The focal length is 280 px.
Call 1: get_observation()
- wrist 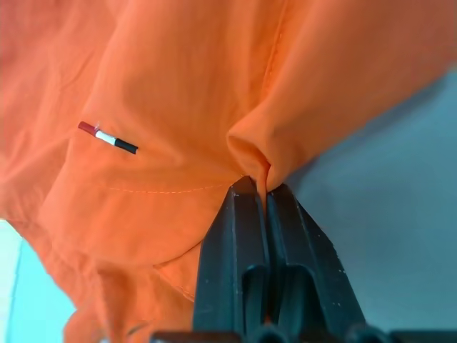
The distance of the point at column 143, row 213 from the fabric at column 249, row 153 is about 0.06 m.
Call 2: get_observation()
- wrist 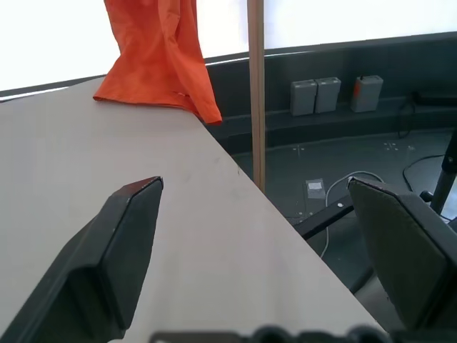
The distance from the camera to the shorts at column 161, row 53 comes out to 0.44 m.
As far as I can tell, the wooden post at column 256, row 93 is 0.70 m from the camera.
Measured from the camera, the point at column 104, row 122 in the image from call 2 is 0.42 m away.
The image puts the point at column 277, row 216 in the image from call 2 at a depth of 0.25 m.
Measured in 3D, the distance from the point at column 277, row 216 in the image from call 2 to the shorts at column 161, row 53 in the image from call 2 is 0.34 m.
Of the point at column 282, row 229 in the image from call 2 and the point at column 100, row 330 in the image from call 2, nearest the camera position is the point at column 100, row 330 in the image from call 2.
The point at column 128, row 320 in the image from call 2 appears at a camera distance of 0.07 m.
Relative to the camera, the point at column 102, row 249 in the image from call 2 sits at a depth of 0.06 m.
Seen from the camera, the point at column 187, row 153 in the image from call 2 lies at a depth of 0.34 m.
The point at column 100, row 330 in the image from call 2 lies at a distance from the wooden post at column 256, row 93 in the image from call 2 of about 0.69 m.
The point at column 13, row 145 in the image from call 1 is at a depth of 0.20 m.
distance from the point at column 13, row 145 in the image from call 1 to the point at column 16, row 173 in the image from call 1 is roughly 0.03 m
